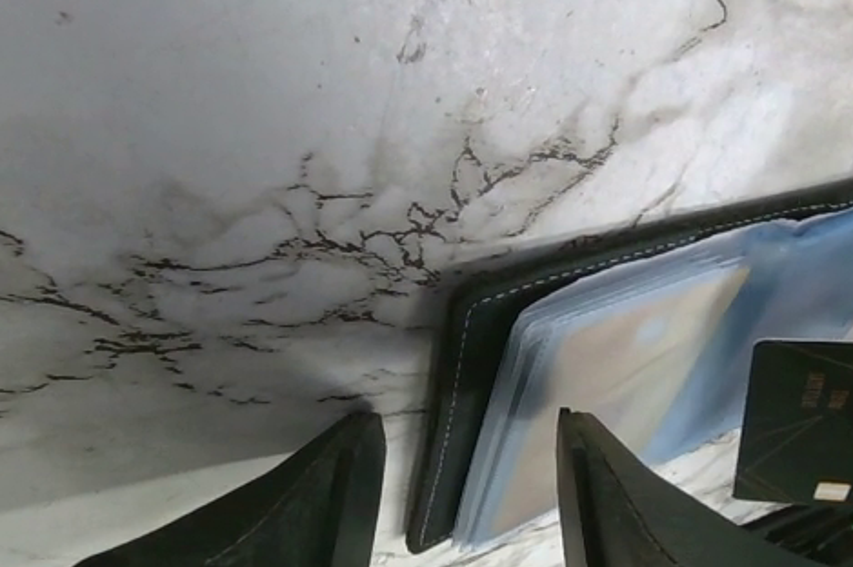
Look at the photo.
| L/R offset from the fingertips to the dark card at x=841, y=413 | 92 millimetres right |
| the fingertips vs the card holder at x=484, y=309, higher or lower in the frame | lower |
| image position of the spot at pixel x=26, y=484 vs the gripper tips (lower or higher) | lower |
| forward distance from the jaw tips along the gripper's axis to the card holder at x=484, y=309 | 5 millimetres |
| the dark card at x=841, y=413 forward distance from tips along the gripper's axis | 17 millimetres |
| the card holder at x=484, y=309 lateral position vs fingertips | 4 millimetres right |
